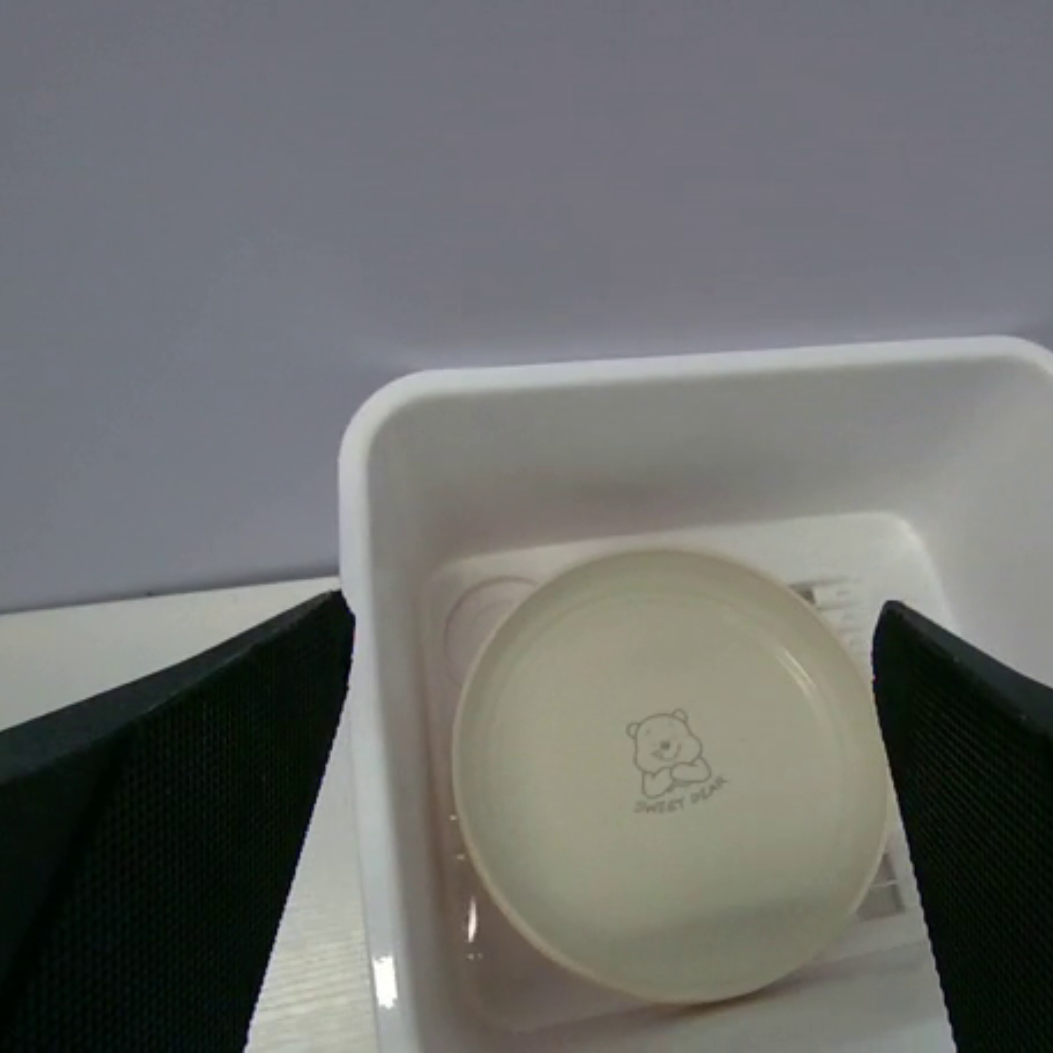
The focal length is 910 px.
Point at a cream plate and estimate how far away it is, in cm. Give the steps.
Pixel: (670, 765)
Endpoints: (625, 555), (714, 999)
Size in the image = √((714 − 625)² + (999 − 555)²) = 453 px
Physical size ≈ 19.9 cm
Distance = focal length × physical size ÷ size in the image = 910 × 19.9 ÷ 453 = 40.0 cm
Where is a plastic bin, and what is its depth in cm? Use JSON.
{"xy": [947, 476], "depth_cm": 51.0}
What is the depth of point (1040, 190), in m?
0.35
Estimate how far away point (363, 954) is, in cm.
41.6
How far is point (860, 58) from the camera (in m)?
0.28
